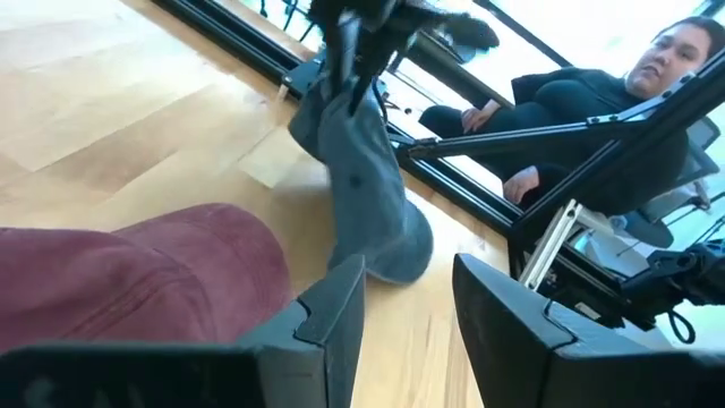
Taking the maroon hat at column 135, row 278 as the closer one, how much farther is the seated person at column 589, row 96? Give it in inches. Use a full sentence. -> The range offset of the seated person at column 589, row 96 beyond the maroon hat at column 135, row 278 is 36.4 in.
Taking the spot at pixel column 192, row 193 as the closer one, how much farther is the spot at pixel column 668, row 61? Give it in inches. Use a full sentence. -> The range offset of the spot at pixel column 668, row 61 beyond the spot at pixel column 192, row 193 is 28.9 in.
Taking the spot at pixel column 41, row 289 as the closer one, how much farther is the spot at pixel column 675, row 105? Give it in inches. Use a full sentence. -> The range offset of the spot at pixel column 675, row 105 beyond the spot at pixel column 41, row 289 is 8.9 in.
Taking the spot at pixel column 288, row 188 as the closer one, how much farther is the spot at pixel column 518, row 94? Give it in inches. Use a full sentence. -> The range offset of the spot at pixel column 518, row 94 beyond the spot at pixel column 288, row 188 is 34.8 in.
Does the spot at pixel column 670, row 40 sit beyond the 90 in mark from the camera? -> No.
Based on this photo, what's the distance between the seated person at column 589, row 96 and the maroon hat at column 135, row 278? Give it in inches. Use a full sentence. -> Between the seated person at column 589, row 96 and the maroon hat at column 135, row 278, the distance is 51.0 in.
